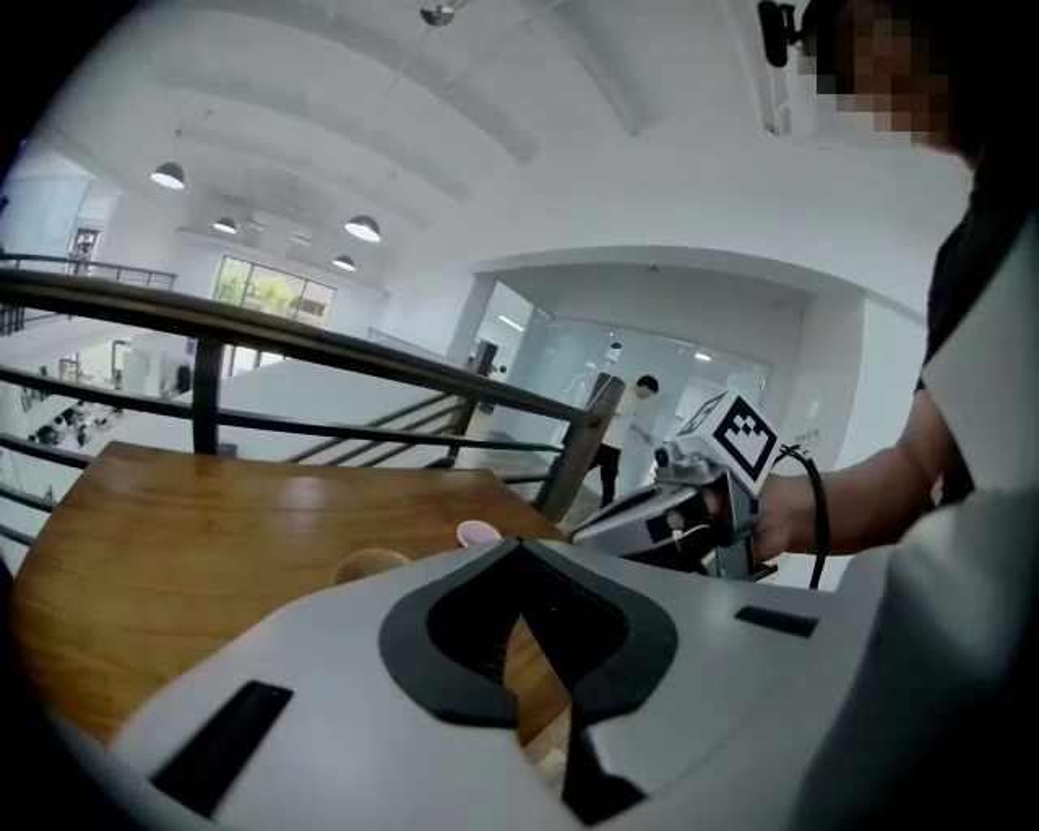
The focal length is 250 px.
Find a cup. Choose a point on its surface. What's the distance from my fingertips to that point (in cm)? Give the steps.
Where the fingertips would meet: pixel (534, 533), depth: about 11.0 cm
Cup: pixel (479, 531), depth: about 38.8 cm
Ahead = object depth - fingertip depth = 38.8 - 11.0 = 27.8 cm
Right of the fingertips: about -7.2 cm
Down from the fingertips: about 13.2 cm
Total distance = sqrt(ahead^2 + right^2 + down^2) = sqrt(27.8^2 + (-7.2)^2 + 13.2^2) = 31.6 cm
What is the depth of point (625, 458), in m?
3.09
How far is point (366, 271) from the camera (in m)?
4.63
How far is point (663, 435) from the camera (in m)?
2.81
